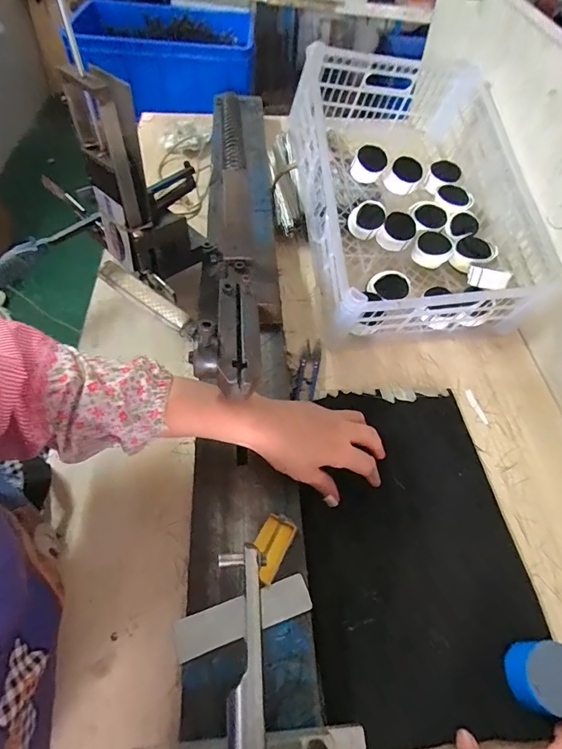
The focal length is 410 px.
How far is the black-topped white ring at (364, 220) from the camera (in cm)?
59.7
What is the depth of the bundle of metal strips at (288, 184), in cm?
64.5
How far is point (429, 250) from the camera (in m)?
0.584
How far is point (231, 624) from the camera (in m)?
0.326
